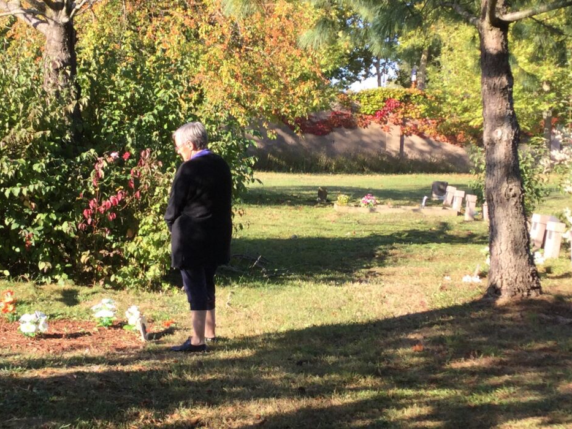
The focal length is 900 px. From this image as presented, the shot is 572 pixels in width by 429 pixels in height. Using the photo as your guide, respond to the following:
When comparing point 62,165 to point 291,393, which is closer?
point 291,393

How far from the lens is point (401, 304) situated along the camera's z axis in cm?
861

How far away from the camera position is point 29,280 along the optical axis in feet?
30.4

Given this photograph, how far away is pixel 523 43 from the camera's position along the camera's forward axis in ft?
70.6

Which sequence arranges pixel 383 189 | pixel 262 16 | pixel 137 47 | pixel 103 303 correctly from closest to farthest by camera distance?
pixel 103 303
pixel 137 47
pixel 262 16
pixel 383 189

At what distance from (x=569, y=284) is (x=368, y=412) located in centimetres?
516

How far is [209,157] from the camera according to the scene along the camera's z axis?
610 cm

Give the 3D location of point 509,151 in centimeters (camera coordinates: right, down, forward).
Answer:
(200, -57, 834)

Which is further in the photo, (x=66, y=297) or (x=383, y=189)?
(x=383, y=189)

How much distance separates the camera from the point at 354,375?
5800 mm

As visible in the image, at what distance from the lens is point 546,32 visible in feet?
32.9

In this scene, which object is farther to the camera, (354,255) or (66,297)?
(354,255)

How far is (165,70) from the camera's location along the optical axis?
10.0m

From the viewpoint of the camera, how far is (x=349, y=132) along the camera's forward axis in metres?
38.3

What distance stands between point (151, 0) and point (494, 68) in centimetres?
842

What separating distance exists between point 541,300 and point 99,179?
4.34m

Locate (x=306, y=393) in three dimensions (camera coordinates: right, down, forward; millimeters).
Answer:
(120, 1059, 5365)

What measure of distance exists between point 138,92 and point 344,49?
18.5 meters

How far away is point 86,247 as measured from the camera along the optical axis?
922 centimetres

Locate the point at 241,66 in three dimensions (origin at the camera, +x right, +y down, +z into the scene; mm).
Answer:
(-839, -2755, 16732)

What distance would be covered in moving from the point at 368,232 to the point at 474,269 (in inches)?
188

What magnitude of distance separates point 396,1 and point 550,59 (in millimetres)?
4649

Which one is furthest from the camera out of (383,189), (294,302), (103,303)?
(383,189)
